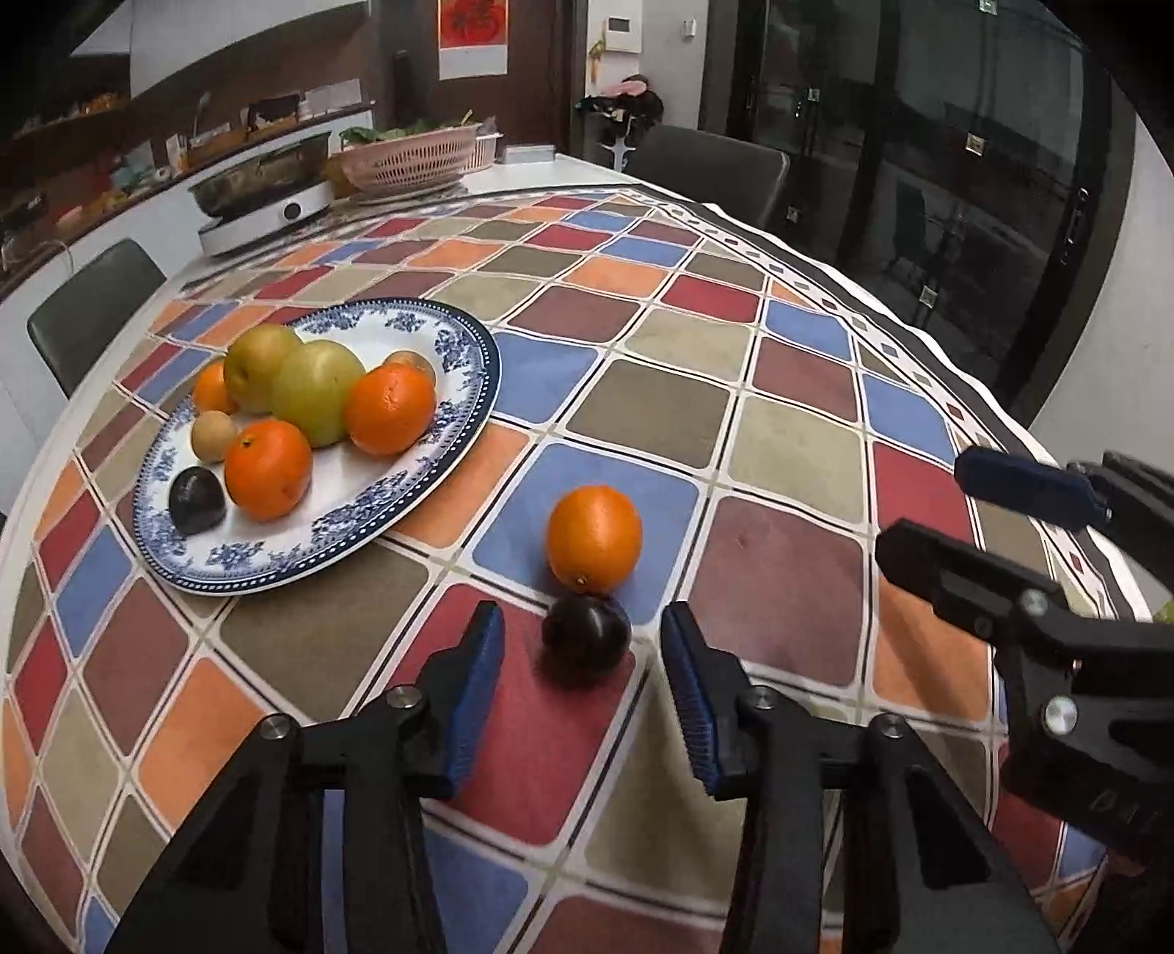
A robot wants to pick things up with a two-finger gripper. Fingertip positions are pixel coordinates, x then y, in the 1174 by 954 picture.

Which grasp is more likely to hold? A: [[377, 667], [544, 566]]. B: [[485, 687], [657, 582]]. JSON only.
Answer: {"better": "B", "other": "misses"}

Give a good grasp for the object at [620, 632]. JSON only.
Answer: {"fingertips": [[507, 640], [663, 655]]}

